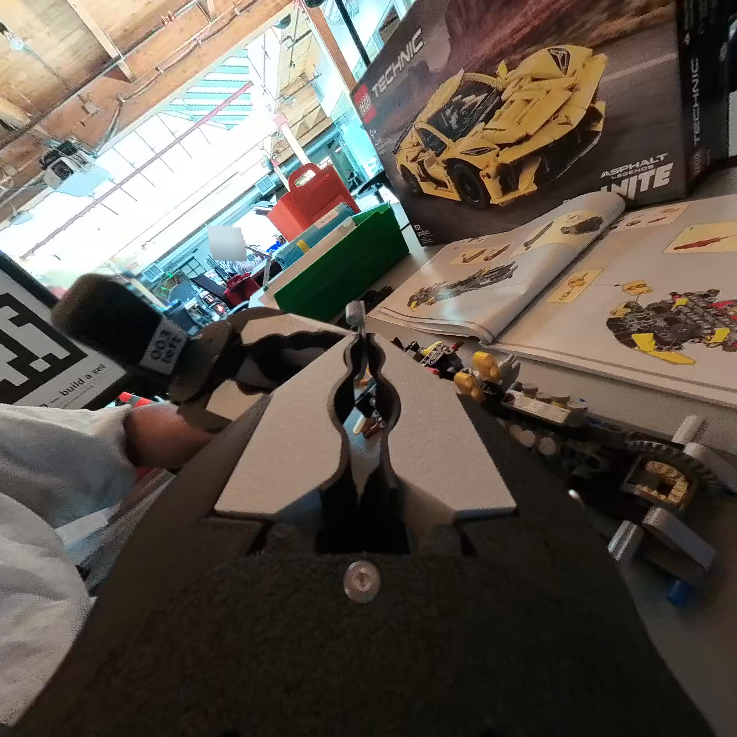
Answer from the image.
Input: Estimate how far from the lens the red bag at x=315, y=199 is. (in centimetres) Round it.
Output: about 135 centimetres
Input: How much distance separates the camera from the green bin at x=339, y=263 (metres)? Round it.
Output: about 0.56 metres
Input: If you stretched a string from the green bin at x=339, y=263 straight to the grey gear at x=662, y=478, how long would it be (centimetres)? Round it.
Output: about 53 centimetres
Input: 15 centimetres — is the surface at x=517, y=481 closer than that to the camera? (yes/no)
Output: yes
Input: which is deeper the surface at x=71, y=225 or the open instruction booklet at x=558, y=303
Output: the surface at x=71, y=225
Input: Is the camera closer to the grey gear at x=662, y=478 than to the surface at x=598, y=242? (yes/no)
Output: yes
